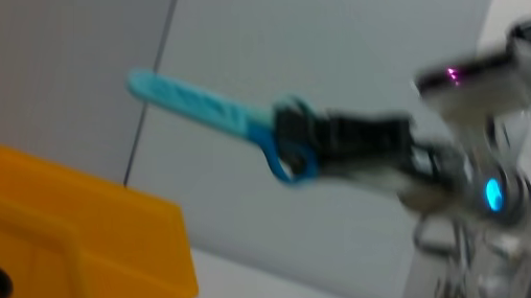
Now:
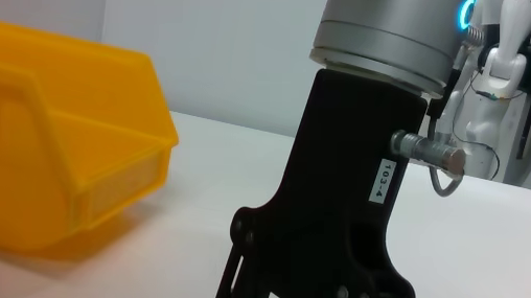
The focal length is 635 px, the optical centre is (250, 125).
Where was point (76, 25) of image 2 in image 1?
[106, 154]
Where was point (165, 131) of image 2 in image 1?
[187, 282]
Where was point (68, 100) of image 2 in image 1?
[95, 241]
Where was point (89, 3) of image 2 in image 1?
[121, 134]
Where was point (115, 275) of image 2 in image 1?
out of view
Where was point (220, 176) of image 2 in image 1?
out of view
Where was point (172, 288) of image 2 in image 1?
out of view
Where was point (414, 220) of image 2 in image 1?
out of view
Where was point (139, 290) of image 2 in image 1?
out of view
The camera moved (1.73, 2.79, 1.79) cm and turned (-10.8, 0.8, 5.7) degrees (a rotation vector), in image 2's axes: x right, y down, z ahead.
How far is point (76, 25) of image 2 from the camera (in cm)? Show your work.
In image 1: (106, 154)
Lens distortion: small
Corrected for the turn = (106, 154) rotated by (10.8, -0.8, -5.7) degrees = (93, 49)
Disparity in y = 49 − 25 = 24 px
Pixels from centre = 49 − 125 = -76 px
Depth = (focal length × move down − pixels from centre × move ahead) ÷ disparity = (635 × 2.79 − (-76) × 1.79) ÷ 24 = (1771.65 − (-136.04)) ÷ 24 = 1907.69 ÷ 24 = 79.5 cm
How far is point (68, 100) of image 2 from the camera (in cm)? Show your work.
In image 1: (95, 241)
Lens distortion: small
Corrected for the turn = (95, 241) rotated by (10.8, -0.8, -5.7) degrees = (95, 135)
Disparity in y = 135 − 100 = 35 px
Pixels from centre = 135 − 125 = 10 px
Depth = (focal length × move down − pixels from centre × move ahead) ÷ disparity = (635 × 2.79 − 10 × 1.79) ÷ 35 = (1771.65 − 17.9) ÷ 35 = 1753.75 ÷ 35 = 50.1 cm
